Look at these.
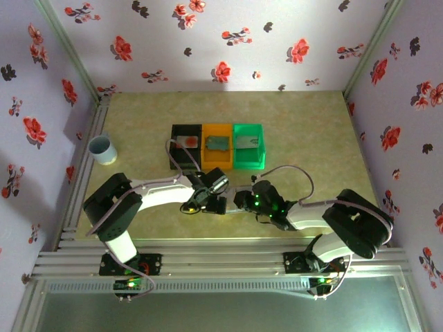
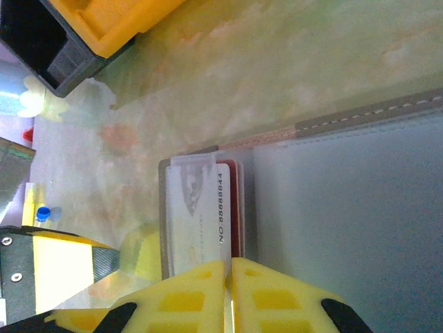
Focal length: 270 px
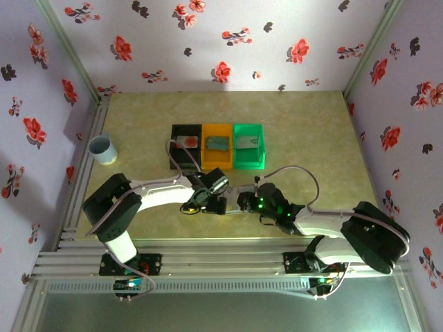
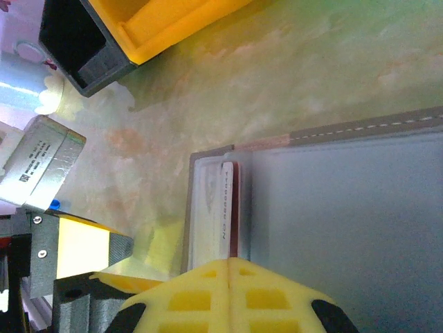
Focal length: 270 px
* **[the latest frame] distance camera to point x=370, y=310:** 0.097 metres
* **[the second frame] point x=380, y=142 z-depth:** 0.083 metres
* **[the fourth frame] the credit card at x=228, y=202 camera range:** 0.114 metres
